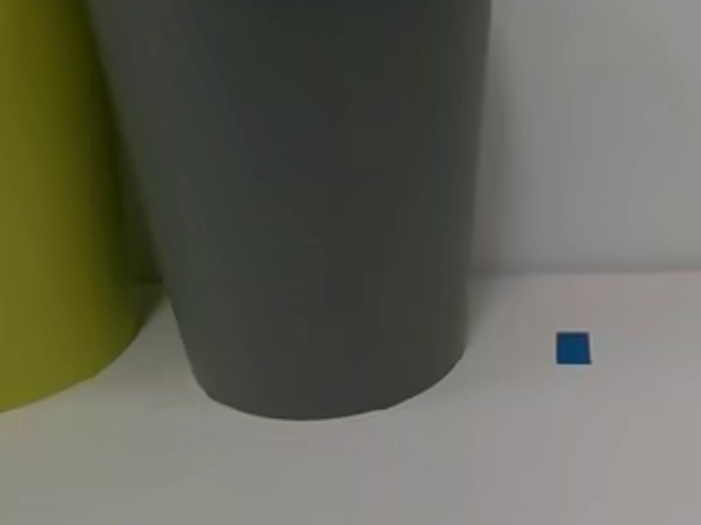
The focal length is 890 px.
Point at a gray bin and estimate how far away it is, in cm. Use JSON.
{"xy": [310, 175], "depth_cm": 38.5}
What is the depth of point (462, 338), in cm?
49.9
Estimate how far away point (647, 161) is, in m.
0.57
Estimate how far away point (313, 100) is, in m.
0.37
